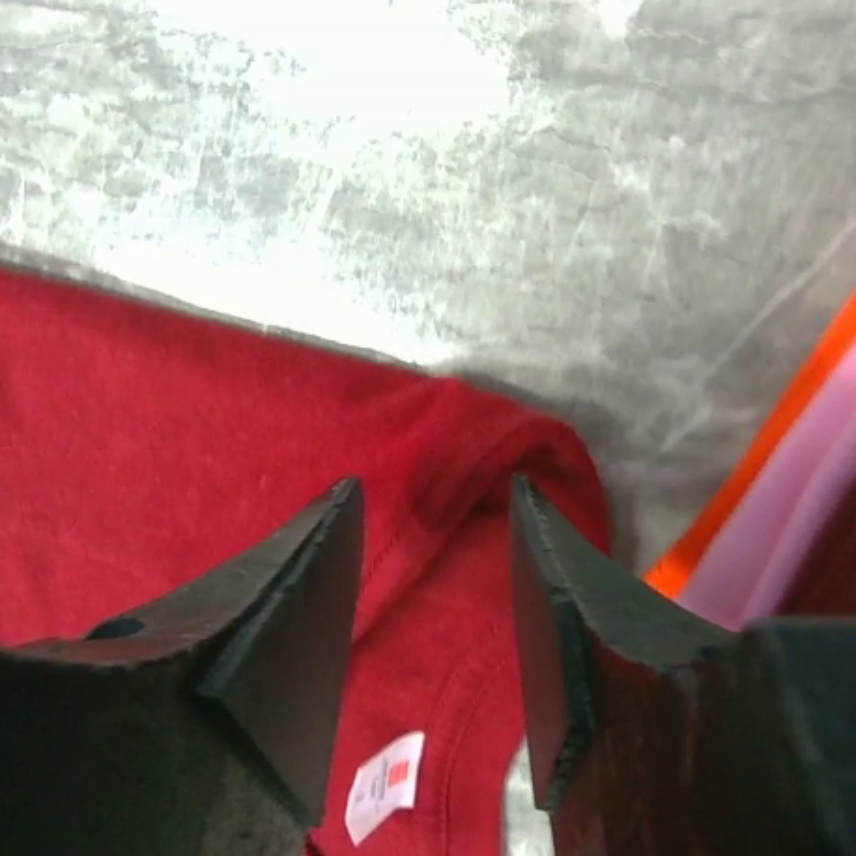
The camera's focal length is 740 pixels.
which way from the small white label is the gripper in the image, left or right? right
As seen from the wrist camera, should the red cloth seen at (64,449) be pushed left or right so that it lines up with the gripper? right
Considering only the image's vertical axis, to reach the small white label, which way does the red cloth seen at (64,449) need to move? down
